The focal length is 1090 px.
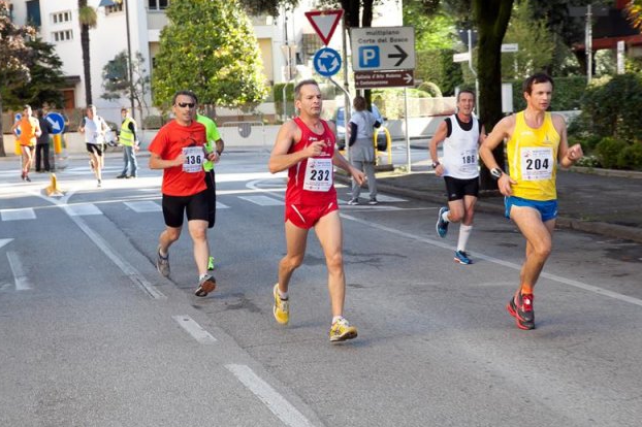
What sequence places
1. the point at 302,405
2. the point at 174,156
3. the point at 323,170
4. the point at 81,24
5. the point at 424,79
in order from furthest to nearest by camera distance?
1. the point at 424,79
2. the point at 81,24
3. the point at 174,156
4. the point at 323,170
5. the point at 302,405

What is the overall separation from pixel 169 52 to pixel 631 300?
46.7 meters

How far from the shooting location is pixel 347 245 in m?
13.2

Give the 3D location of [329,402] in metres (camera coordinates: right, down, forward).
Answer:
(0.05, 1.05, 6.05)

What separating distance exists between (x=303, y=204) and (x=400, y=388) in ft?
6.19

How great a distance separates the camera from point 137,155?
46.5 metres

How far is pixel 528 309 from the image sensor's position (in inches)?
311

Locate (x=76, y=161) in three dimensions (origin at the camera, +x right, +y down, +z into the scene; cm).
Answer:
(-928, -198, 4136)

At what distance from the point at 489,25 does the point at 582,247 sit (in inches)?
279

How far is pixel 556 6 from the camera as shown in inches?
2154

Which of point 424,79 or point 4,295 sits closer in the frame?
point 4,295

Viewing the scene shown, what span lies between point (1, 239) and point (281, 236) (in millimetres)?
4068

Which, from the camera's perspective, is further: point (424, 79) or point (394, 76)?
point (424, 79)

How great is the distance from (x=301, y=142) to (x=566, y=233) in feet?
23.5

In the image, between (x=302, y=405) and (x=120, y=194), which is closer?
(x=302, y=405)

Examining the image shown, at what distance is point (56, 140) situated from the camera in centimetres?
3764

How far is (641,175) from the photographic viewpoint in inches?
802

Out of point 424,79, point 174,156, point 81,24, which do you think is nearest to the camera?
point 174,156

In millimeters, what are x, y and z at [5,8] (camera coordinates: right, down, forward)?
(-14102, -9162, 48626)

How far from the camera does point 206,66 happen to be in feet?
174

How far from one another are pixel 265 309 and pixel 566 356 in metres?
2.93

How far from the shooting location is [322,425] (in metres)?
5.62

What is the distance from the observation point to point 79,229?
16.1 m
